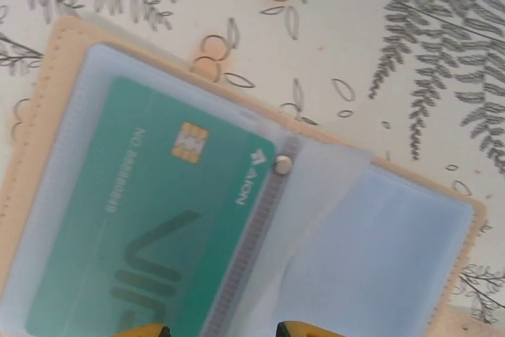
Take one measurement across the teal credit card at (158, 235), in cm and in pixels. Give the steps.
True size ≈ 5.8 cm
Endpoints: (69, 202), (230, 262)
Apparent size = sqrt((230 - 69)^2 + (262 - 202)^2) = 172 px
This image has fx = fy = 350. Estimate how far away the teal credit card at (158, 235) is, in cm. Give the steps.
Depth = focal length * true size / apparent size = 350 * 5.8 / 172 = 11.8 cm
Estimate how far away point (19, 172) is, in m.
0.114
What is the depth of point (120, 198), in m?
0.118
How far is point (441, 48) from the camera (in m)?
0.123
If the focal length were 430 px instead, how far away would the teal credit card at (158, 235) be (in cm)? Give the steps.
Depth = focal length * true size / apparent size = 430 * 5.8 / 172 = 14.5 cm
